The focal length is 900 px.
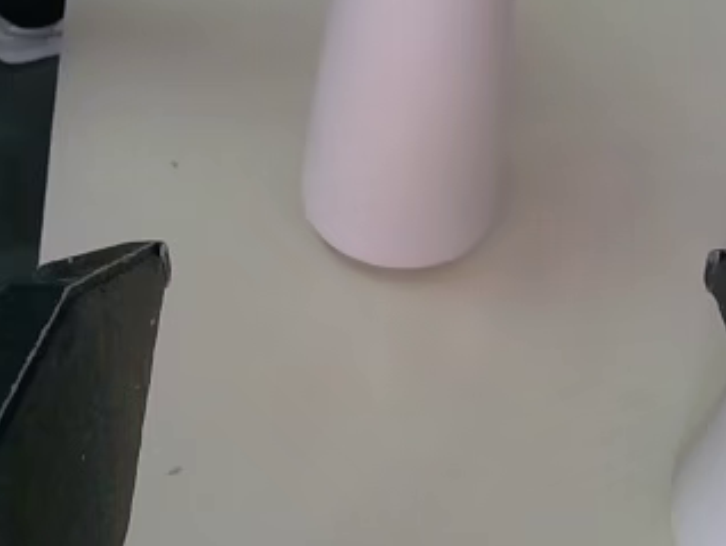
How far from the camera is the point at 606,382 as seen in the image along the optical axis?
1.123 ft

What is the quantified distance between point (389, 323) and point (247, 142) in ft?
0.372

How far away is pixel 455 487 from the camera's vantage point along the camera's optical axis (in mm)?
308

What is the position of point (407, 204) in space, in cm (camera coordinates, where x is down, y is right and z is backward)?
(-2.6, 1.7, -33.5)

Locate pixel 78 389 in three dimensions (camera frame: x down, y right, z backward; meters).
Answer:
(0.010, -0.024, -0.076)

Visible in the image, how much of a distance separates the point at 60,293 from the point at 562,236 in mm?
328

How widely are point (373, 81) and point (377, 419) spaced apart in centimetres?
11.8

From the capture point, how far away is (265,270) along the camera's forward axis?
0.358 meters

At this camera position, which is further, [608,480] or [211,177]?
[211,177]

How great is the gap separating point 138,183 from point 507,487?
0.638ft

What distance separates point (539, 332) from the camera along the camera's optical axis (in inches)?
13.91

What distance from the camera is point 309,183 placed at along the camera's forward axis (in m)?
0.363

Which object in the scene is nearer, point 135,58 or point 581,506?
point 581,506

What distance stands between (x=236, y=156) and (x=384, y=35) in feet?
0.411

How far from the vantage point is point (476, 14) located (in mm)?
286

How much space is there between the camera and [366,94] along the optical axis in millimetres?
311

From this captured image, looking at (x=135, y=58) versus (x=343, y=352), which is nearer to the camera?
(x=343, y=352)

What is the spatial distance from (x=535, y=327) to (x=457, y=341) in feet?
0.106

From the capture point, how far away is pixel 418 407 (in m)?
0.326

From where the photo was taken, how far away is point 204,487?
0.298 meters

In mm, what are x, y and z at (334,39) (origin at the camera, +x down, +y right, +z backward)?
(-83, -10, -315)
